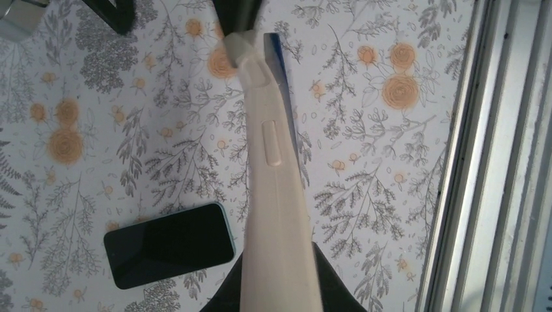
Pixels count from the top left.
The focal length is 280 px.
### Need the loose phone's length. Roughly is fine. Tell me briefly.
Estimated 146 mm.

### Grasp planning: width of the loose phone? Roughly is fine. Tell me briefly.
Close to 69 mm.

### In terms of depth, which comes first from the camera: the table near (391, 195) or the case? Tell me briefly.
Should be the case.

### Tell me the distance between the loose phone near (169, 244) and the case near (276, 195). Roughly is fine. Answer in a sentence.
My estimate is 301 mm.

